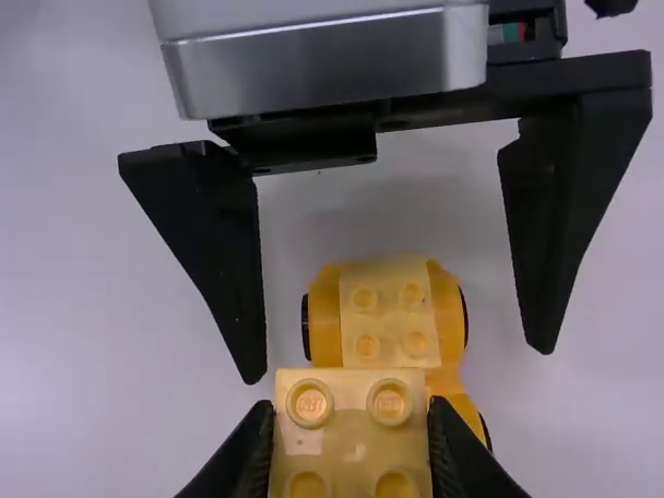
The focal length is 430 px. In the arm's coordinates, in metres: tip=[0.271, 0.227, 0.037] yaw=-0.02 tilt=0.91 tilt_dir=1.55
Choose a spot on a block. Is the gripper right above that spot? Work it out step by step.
Block: pixel (351, 458)
Where the gripper would land: (353, 424)
Error right in the picture ~ -0.001 m
Error up in the picture ~ -0.007 m
Picture right, in the arm's axes = (cos(yaw), sin(yaw)) = (cos(-0.02), sin(-0.02)) = (1.000, -0.020)
Picture up, in the arm's axes = (-sin(yaw), cos(yaw)) = (0.020, 1.000)
Move = error right * picture right + error up * picture up = -0.001 * (1.000, -0.020) + (-0.007) * (0.020, 1.000) = (-0.001, -0.007) m
New position = tip + move = (0.271, 0.227) + (-0.001, -0.007) = (0.270, 0.220) m
Length of the move = sqrt((-0.001)**2 + (-0.007)**2) = 0.007 m
Lined up (within 0.02 m)? 0.007 < 0.02, so yes
